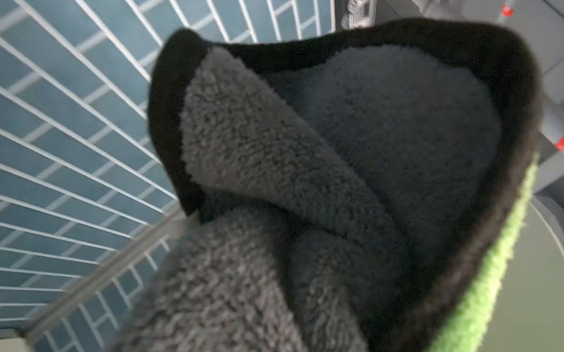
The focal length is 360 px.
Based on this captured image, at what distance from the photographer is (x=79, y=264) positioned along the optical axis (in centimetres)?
79.1

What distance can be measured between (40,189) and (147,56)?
0.780 ft

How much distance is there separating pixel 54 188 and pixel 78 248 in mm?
190

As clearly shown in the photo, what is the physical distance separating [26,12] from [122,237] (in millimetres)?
498

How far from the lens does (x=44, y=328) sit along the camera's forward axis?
0.824 m

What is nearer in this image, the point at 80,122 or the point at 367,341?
the point at 367,341

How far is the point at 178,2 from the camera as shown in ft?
1.613

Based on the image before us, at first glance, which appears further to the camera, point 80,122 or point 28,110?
point 80,122

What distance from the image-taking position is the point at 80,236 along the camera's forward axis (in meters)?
0.726

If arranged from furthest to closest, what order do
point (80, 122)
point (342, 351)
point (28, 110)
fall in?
1. point (80, 122)
2. point (28, 110)
3. point (342, 351)

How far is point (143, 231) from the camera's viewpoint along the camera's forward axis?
851 mm

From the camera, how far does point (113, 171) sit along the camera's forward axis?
0.649 meters

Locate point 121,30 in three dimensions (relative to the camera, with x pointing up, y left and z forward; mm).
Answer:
(163, 183, 477)

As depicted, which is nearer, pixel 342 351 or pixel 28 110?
pixel 342 351

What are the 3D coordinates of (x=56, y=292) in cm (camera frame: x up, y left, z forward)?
(-22.0, 43.8, 81.7)

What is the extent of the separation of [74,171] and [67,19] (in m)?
0.235

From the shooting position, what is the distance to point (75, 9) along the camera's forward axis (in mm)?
429

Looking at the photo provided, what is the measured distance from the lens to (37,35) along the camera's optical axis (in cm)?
42.9

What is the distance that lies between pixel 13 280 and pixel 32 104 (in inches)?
14.34

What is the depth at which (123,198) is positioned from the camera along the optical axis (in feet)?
2.356

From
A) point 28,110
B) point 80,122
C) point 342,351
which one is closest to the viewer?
point 342,351

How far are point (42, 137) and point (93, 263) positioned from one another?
14.64 inches

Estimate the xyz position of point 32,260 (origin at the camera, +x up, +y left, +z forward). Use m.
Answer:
(-0.133, 0.405, 0.691)
